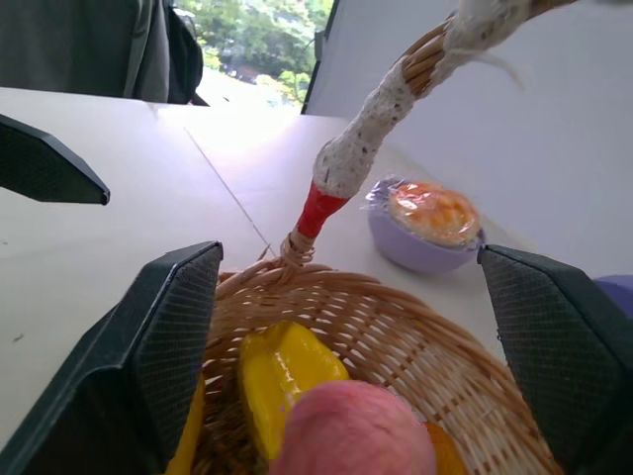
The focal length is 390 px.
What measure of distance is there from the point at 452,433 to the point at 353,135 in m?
0.17

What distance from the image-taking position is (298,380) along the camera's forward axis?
0.19 m

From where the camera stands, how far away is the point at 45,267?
10.83 inches

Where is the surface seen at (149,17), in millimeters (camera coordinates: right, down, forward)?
(-334, -453, 802)

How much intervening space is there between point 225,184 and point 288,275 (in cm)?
27.1

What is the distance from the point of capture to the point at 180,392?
74 mm

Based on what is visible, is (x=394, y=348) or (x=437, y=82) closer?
(x=437, y=82)

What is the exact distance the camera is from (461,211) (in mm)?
412

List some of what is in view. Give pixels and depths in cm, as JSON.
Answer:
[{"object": "pink fruit", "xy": [351, 435], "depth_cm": 14.3}]

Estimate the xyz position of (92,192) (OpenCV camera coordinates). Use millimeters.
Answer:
(-92, -19, 163)

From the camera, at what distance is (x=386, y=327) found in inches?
9.24

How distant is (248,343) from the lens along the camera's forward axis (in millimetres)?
206

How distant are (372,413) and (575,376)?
0.10 metres

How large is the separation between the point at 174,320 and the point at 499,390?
190 mm

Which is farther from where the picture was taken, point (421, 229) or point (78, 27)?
point (78, 27)

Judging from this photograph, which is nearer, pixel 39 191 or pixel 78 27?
pixel 39 191

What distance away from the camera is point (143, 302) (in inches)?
2.60

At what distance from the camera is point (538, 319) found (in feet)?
0.25
